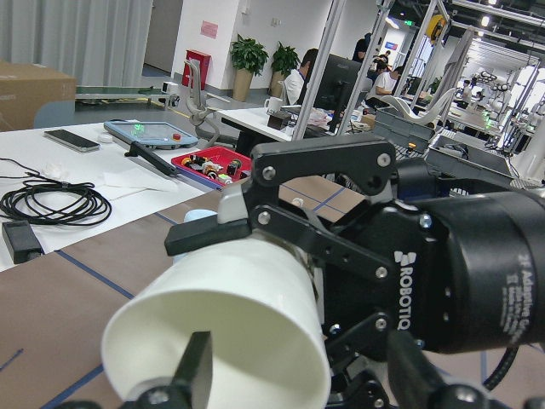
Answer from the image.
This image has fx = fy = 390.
Between the surface at 262,132 and the surface at 34,221, the lens is nearest to the surface at 34,221.
Between the surface at 53,48 and the surface at 31,155, the lens is nearest to the surface at 31,155.
The distance from the surface at 34,221 to the surface at 341,341 is 85.0 centimetres.
Looking through the camera, the surface at 341,341 is about 18.5 centimetres away.
The surface at 53,48 and the surface at 387,275 sit about 423.7 centimetres from each other.
In camera coordinates, the surface at 515,264 has a depth of 16.4 centimetres.
